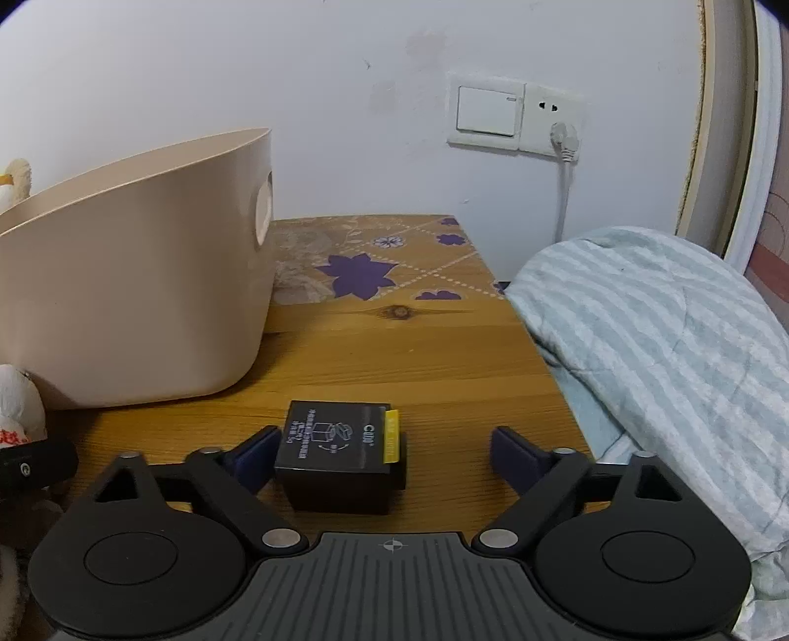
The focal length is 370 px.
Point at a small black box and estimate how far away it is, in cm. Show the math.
Pixel: (340, 454)
Opposite edges: (276, 455), (401, 459)
Span in the image = sqrt((401 - 276)^2 + (459 - 455)^2) = 125 px
Actual span ≈ 3.9 cm
Distance from the camera = focal length * actual span / span in the image = 370 * 3.9 / 125 = 11.5 cm
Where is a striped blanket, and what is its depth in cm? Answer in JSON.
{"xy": [666, 355], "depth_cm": 20.4}
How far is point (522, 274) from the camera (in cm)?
33.7
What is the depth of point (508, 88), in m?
0.33
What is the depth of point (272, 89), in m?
0.32
